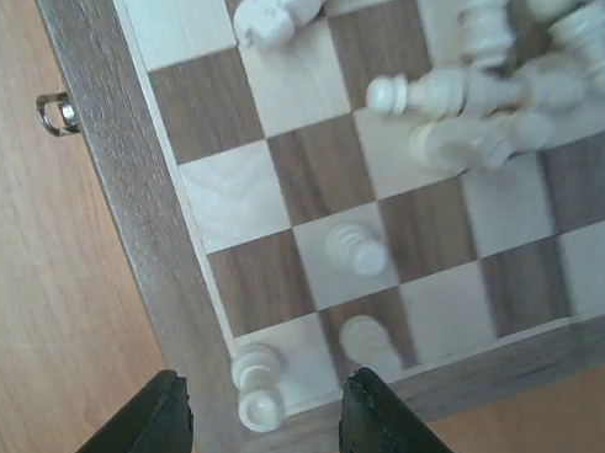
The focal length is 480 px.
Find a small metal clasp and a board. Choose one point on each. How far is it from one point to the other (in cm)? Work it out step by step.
Small metal clasp: at (69, 127), depth ~ 16.2 cm
Board: at (515, 280), depth ~ 17.0 cm
Offset in the image plane ~ 16.3 cm
Depth offset = 17.0 - 16.2 = 0.8 cm
Straight-line distance = sqrt(offset in the image plane**2 + depth offset**2) = sqrt(16.3**2 + 0.8**2) = 16.3 cm
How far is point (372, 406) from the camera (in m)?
0.075
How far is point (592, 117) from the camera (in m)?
0.163
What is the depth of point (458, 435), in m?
0.205
